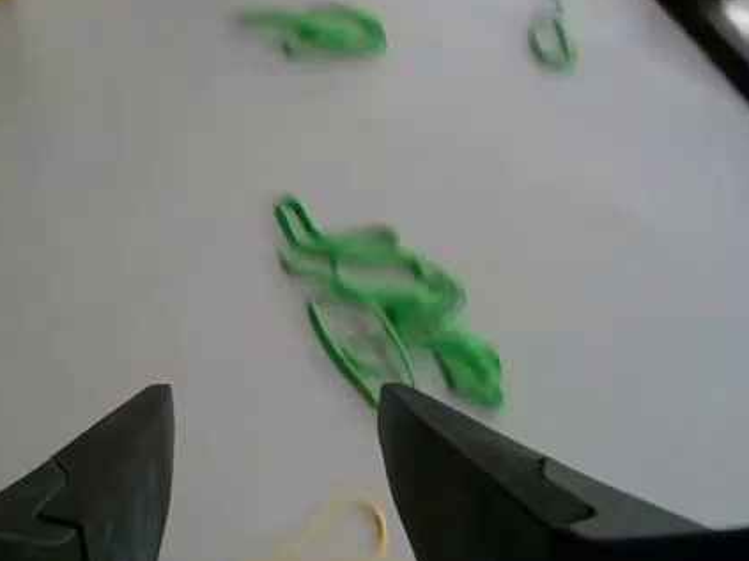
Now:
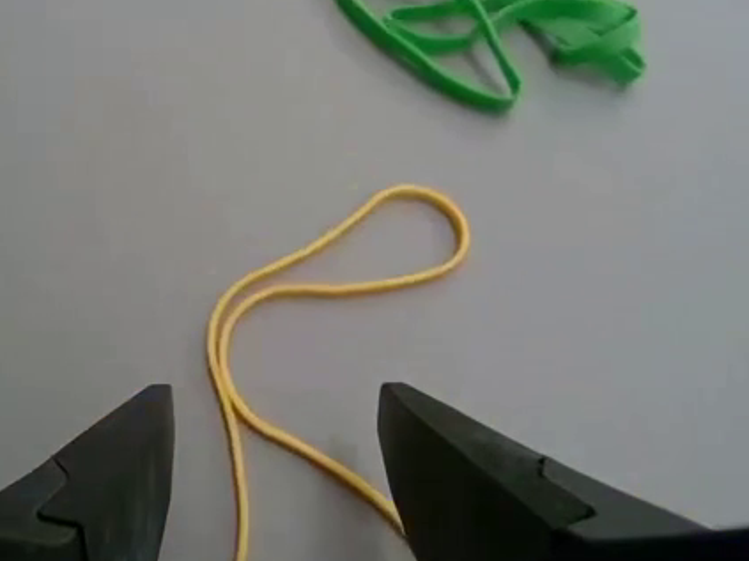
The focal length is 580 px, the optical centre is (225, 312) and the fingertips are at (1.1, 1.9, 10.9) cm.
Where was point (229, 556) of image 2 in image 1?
out of view
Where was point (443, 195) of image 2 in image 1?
[373, 501]
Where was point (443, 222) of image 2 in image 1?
[373, 523]
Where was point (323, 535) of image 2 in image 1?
out of view
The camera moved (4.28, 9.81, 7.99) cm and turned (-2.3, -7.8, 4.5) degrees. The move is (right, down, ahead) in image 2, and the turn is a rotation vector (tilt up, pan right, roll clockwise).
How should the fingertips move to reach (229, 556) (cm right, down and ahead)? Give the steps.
Match in image 1: out of view, so can't triangulate
Estimated depth ≈ 11.8 cm
Right of the camera = (x - centre x) × depth / focal length = (229 - 225) × 11.8 / 580 = 0.1 cm
Down from the camera = (y - centre y) × depth / focal length = (556 - 312) × 11.8 / 580 = 5.0 cm
From the fingertips = (right, down, depth) - fingertips = (0.1, 5.0, 11.8) - (1.1, 1.9, 10.9) = (-1.0, 3.1, 0.9) cm
Between the fingers? no
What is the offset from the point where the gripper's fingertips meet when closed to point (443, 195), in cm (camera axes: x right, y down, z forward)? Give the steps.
Match in image 1: (373, 501)
Lens distortion: small
With the camera's turn undone = (373, 501) rotated by (2.3, 7.8, -4.5) degrees = (473, 468)
Disparity in y = 468 - 195 = 273 px
Pixels from centre = 468 - 312 = 156 px
Depth = (focal length × move down - pixels from centre × move ahead) / disparity = (580 × 9.81 - 156 × 7.99) / 273 = (5689.8 - 1246.44) / 273 = 4443.36 / 273 = 16.3 cm
Right of the camera = (x - centre x) × depth / focal length = (443 - 225) × 16.3 / 580 = 6.1 cm
Down from the camera = (y - centre y) × depth / focal length = (195 - 312) × 16.3 / 580 = -3.3 cm
From the fingertips = (right, down, depth) - fingertips = (6.1, -3.3, 16.3) - (1.1, 1.9, 10.9) = (5.0, -5.2, 5.4) cm
Between the fingers? no
